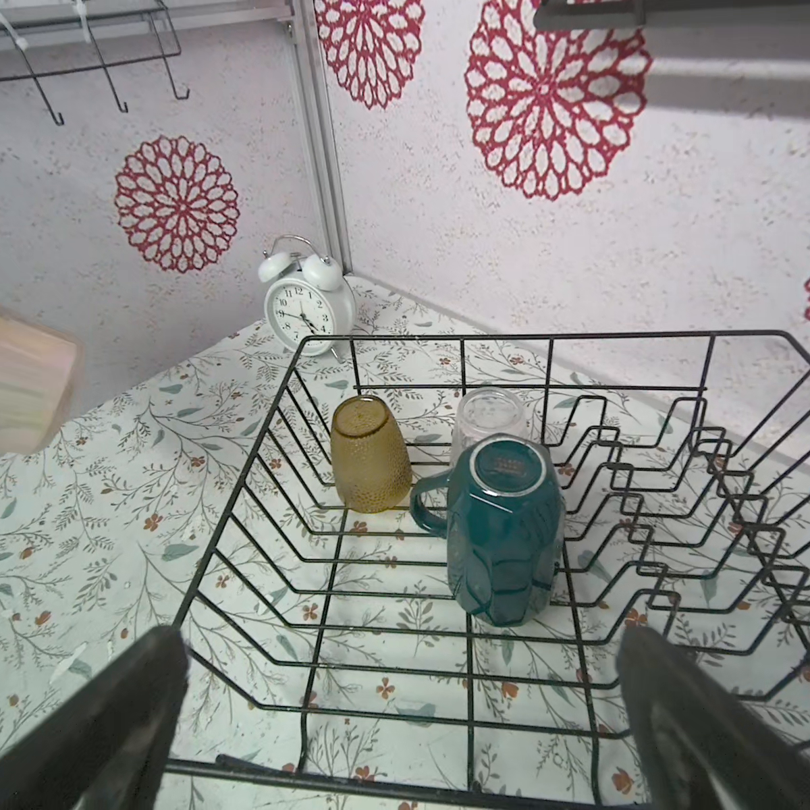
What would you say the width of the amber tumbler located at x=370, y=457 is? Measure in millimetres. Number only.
66

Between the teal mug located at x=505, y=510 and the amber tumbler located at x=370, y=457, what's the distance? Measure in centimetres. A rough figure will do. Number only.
14

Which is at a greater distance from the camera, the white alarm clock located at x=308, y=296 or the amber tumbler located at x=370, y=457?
white alarm clock

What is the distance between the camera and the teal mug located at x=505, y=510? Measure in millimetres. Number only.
272

